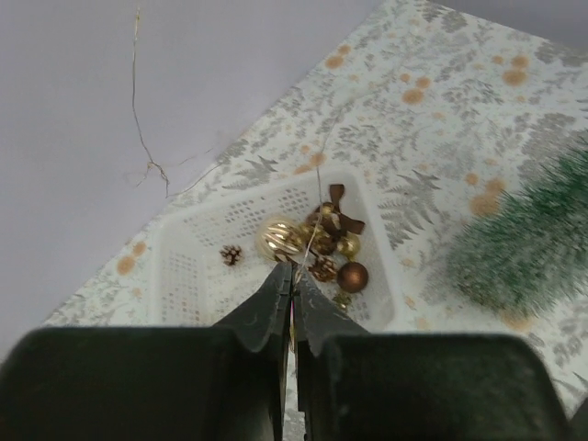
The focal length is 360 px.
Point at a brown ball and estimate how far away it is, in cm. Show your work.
Pixel: (352, 276)
Endpoints: (337, 277), (368, 277)
Apparent size = 368 - 337 = 31 px
True size ≈ 4.6 cm
Depth = focal length * true size / apparent size = 360 * 4.6 / 31 = 53.4 cm
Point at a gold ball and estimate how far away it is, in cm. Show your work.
Pixel: (350, 245)
Endpoints: (341, 254), (358, 237)
Apparent size = sqrt((358 - 341)^2 + (254 - 237)^2) = 24 px
True size ≈ 3.7 cm
Depth = focal length * true size / apparent size = 360 * 3.7 / 24 = 55.5 cm
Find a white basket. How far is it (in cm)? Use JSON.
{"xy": [197, 289], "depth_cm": 61.7}
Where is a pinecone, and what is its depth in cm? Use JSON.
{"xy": [231, 252], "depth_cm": 60.2}
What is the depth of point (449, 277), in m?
0.54
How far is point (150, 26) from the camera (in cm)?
50.6
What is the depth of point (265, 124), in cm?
76.2
